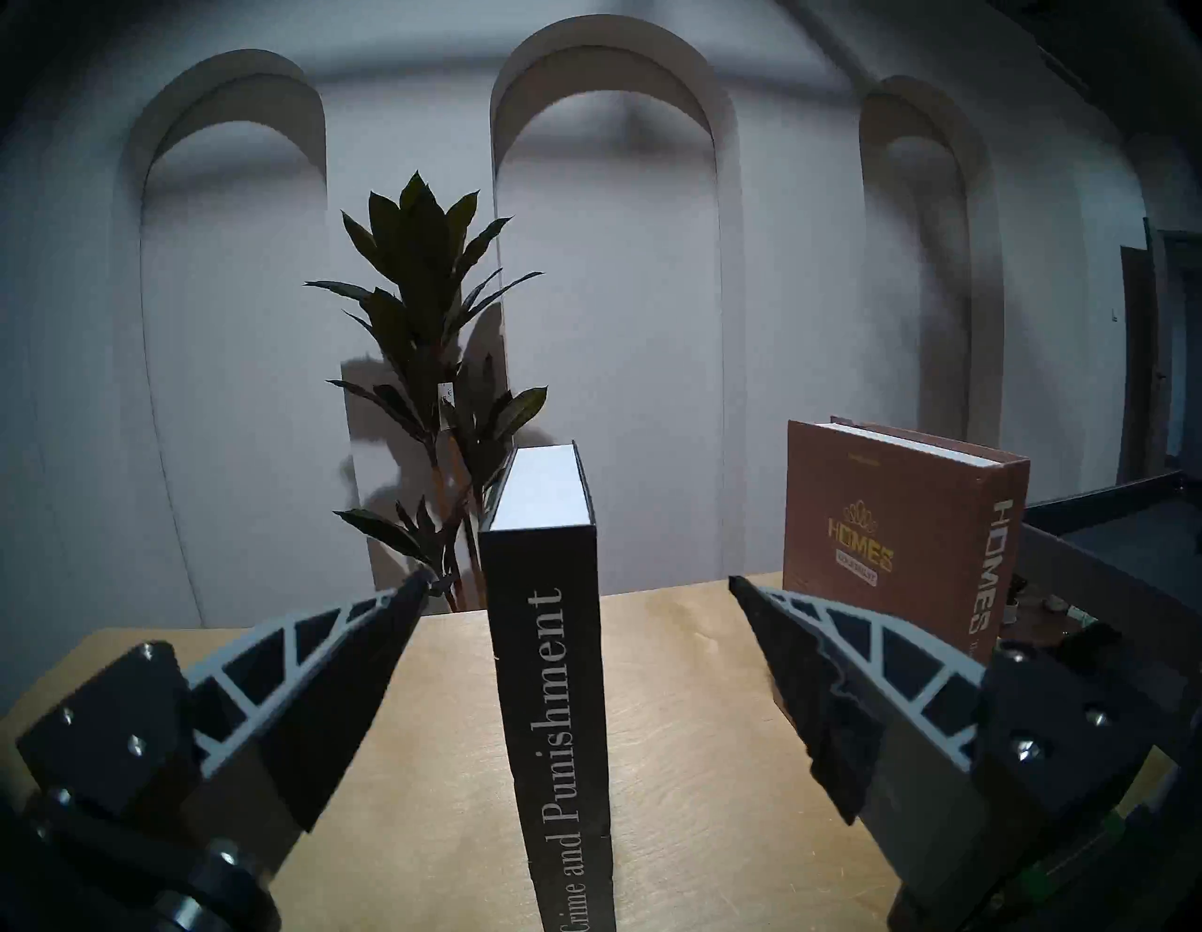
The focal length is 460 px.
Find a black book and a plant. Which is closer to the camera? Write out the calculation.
Black book: pixel (540, 529), depth ≈ 14.9 cm
Plant: pixel (419, 247), depth ≈ 100.6 cm
Compare the depths: 14.9 < 100.6
Closer to the camera: black book
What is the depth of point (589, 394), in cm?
163.8
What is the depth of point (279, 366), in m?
1.428
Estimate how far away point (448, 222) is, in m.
1.023
